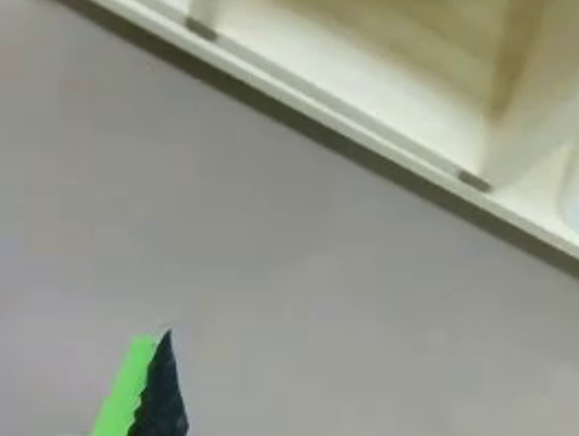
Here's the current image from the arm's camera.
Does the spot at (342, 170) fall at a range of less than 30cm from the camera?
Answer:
No
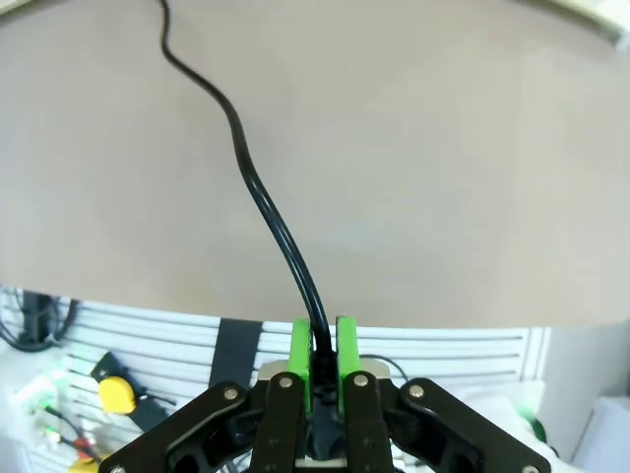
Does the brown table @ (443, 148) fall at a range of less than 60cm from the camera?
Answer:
Yes
